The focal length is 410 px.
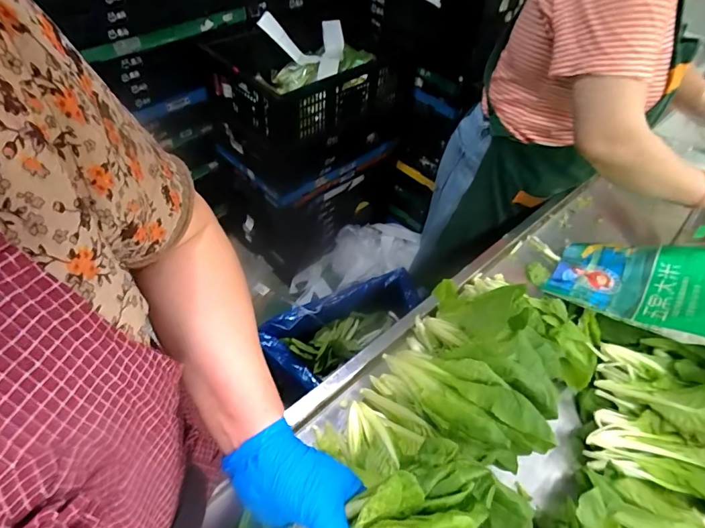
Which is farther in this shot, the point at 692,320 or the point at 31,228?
the point at 692,320

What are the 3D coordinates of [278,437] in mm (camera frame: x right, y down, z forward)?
(-60, 140, 331)

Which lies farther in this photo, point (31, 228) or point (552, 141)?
point (552, 141)

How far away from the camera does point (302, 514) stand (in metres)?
0.310

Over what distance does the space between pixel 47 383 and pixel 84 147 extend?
0.123 meters

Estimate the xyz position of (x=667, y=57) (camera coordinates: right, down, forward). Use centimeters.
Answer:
(49.8, -32.7, 64.9)

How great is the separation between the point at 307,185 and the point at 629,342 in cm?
95.9

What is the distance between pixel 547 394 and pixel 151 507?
0.387 meters

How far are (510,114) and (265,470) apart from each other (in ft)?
2.461

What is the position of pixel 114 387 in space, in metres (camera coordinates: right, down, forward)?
(-0.134, 0.069, 0.231)

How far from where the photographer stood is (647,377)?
0.559 meters

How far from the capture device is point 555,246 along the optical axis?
0.789 metres

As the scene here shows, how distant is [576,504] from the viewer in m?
0.419

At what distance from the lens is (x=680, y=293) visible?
0.645m

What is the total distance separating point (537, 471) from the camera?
54.3 centimetres

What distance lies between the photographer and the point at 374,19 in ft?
4.418

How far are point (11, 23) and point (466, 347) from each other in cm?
48.8

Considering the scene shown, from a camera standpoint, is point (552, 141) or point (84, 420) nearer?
point (84, 420)

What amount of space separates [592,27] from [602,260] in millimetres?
384

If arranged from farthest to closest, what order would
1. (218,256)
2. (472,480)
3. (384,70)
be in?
(384,70) > (218,256) > (472,480)

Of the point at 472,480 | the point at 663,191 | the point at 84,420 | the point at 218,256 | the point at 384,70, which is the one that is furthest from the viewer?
the point at 384,70

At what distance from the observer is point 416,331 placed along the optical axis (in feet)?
2.048

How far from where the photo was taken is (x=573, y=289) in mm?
687
